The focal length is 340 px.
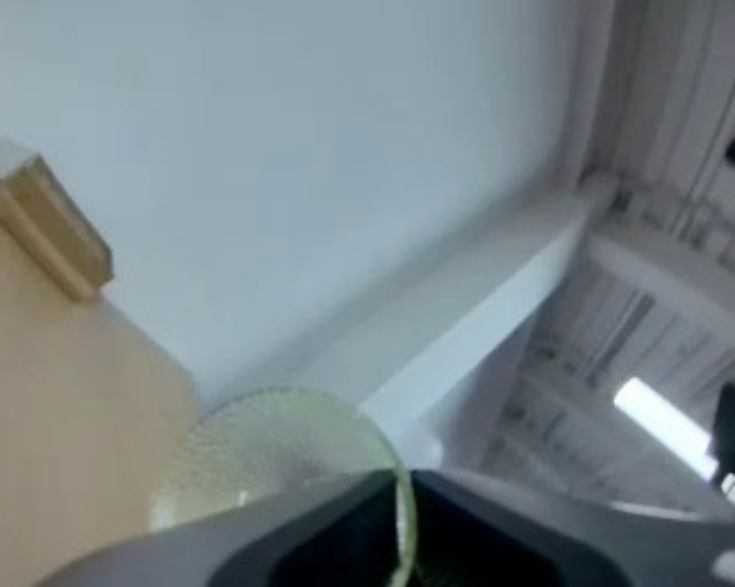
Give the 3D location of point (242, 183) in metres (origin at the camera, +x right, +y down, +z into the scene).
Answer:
(-0.262, -0.231, 0.682)

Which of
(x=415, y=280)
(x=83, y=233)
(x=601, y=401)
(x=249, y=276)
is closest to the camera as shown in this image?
(x=83, y=233)

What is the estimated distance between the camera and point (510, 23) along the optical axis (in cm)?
81.1

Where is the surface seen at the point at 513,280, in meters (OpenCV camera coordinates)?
(0.552, -0.050, 1.237)

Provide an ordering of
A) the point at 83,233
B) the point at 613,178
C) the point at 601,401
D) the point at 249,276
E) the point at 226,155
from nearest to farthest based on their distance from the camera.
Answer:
the point at 83,233 < the point at 226,155 < the point at 249,276 < the point at 613,178 < the point at 601,401

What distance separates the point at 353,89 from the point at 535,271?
1043 mm

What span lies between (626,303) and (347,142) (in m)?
2.046

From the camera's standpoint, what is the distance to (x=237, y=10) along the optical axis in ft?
1.580

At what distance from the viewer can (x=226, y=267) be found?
0.772m

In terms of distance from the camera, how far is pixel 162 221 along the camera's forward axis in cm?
62.2

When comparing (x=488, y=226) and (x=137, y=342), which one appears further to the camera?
(x=488, y=226)

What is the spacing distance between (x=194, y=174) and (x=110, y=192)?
0.159 meters

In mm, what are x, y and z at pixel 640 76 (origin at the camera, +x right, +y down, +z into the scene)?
(1180, -969, 1106)

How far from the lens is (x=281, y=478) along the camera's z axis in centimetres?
12.5

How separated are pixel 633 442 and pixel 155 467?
131.56 inches

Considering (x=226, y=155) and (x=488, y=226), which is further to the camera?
(x=488, y=226)

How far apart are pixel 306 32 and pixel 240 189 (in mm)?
341

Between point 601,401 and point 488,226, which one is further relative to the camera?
point 601,401

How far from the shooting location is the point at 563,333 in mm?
2517

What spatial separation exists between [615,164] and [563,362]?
6.027ft

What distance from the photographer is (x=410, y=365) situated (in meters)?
1.086

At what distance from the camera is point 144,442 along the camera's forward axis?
1.465ft

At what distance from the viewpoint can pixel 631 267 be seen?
146.0 centimetres
